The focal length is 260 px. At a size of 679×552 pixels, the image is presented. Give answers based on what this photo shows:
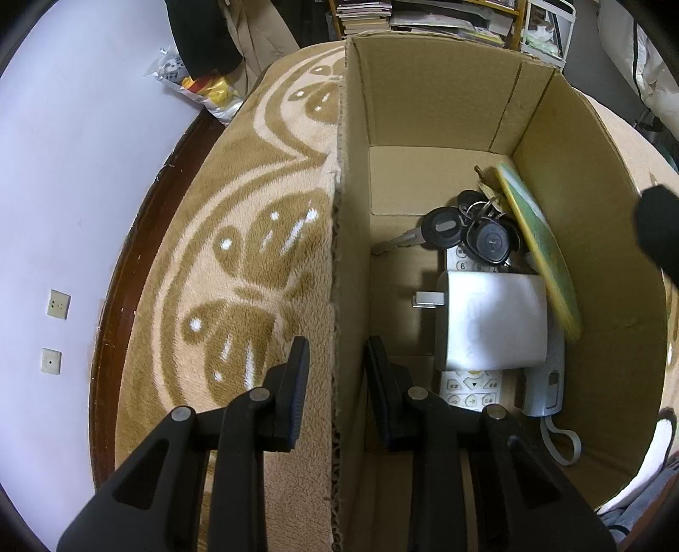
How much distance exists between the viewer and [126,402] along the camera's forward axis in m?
0.20

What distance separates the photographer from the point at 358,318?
0.11 m

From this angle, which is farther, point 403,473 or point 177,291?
point 177,291

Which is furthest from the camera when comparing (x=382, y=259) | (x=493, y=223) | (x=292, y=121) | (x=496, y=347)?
(x=292, y=121)

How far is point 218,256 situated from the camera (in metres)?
0.22

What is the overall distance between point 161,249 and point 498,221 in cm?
31.3

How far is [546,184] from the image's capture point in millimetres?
140

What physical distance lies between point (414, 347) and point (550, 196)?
0.15m

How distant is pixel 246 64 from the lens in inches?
26.60

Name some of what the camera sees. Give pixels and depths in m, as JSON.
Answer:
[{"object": "white remote", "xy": [469, 389], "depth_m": 0.131}, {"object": "white charger block", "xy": [492, 323], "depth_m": 0.112}, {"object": "cardboard box", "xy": [441, 94], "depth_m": 0.139}]

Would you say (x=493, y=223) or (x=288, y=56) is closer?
(x=493, y=223)

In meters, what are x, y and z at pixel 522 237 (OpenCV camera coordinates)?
(0.117, -0.025, 0.133)

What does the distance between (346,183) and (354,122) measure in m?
0.05

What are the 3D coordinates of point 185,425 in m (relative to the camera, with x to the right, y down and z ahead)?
(-0.044, 0.043, 0.058)

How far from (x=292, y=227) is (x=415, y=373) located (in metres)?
0.14

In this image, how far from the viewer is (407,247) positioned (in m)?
0.18

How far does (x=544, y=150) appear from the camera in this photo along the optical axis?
0.13m

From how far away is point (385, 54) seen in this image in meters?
0.11
